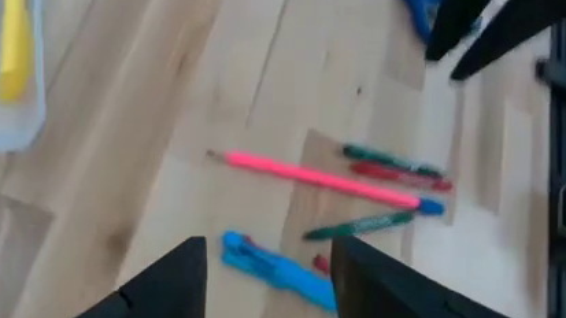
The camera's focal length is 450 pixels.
If a right-to-left scan line sweeps across the photo, does it pass the gripper before or after the green pencil at (370, 224)?
After.
Setting something down next to the green pencil at (370, 224) but not between the green pencil at (370, 224) and the pink pencil at (245, 161), which side of the green pencil at (370, 224) should it go, left or right?
Right.
